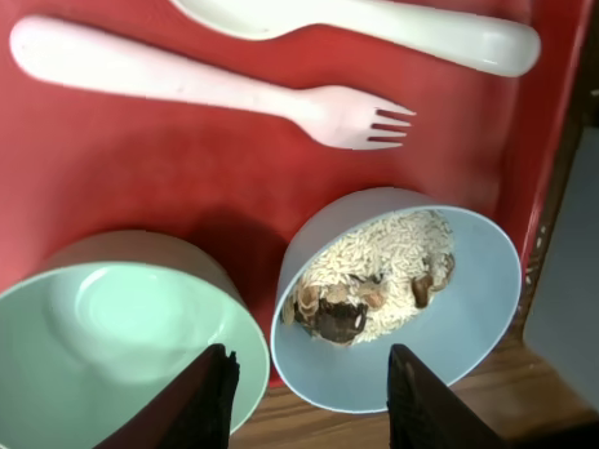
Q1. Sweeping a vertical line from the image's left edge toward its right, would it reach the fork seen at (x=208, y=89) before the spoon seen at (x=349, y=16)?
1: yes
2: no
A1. 1

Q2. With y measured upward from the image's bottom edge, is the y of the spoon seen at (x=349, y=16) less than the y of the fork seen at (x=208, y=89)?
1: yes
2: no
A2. 2

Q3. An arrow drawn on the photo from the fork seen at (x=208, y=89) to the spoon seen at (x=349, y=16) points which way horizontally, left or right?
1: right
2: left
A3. 1

